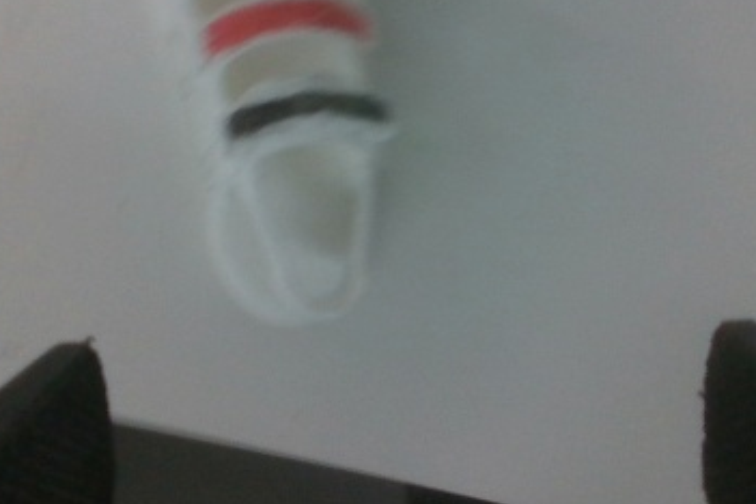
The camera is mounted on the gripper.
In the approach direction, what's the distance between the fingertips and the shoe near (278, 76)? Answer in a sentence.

The along-axis distance from the fingertips to the shoe near (278, 76) works out to 11.9 cm.

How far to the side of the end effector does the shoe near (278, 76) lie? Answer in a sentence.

Measured left/right from the fingertips, the shoe near (278, 76) sits 2.8 cm to the left.

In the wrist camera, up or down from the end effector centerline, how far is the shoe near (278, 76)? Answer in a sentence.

In the end effector's frame, the shoe near (278, 76)'s up/down displacement from the approach line is 0.3 cm up.

